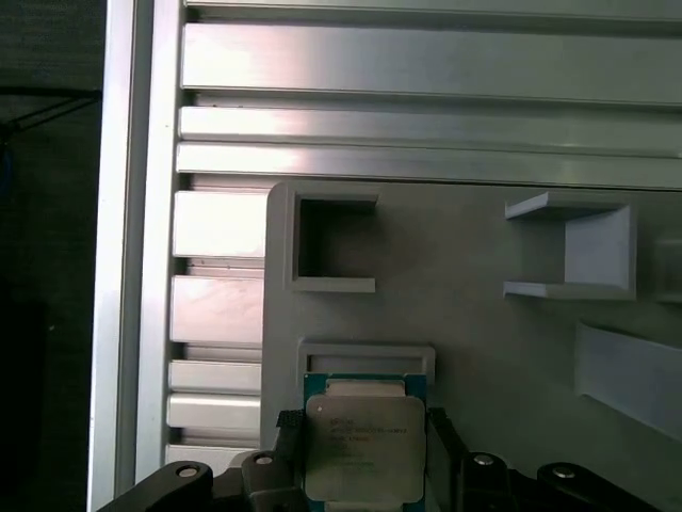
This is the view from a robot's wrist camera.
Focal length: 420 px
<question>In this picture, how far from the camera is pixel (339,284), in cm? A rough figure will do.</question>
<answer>Close to 15 cm.</answer>
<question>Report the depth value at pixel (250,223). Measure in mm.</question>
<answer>The camera is 198 mm from pixel (250,223).</answer>
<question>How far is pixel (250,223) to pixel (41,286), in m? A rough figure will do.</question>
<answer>1.11 m or so.</answer>
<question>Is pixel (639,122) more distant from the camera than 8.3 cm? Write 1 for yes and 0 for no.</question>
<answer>1</answer>
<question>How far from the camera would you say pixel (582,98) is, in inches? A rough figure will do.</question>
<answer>Depth: 8 in.</answer>
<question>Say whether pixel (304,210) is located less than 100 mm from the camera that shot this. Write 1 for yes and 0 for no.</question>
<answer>0</answer>
